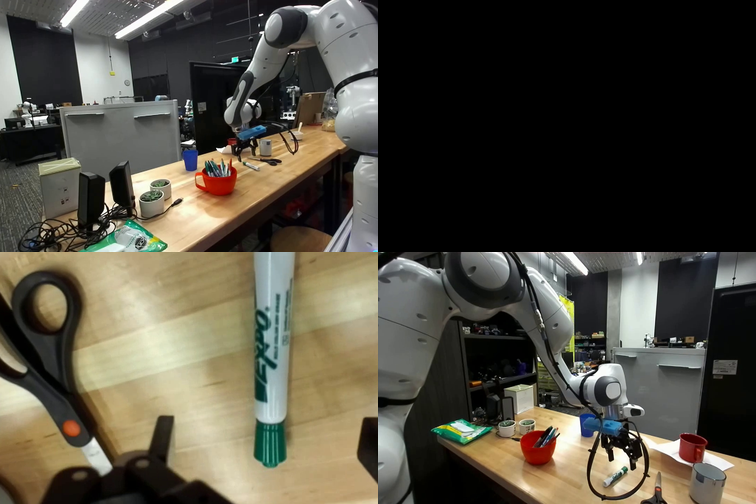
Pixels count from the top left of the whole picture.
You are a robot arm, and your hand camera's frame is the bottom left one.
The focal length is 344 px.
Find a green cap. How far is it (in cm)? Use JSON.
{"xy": [271, 444], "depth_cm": 18.7}
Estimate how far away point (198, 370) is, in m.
0.196
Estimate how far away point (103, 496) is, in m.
0.107
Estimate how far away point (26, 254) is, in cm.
19.3
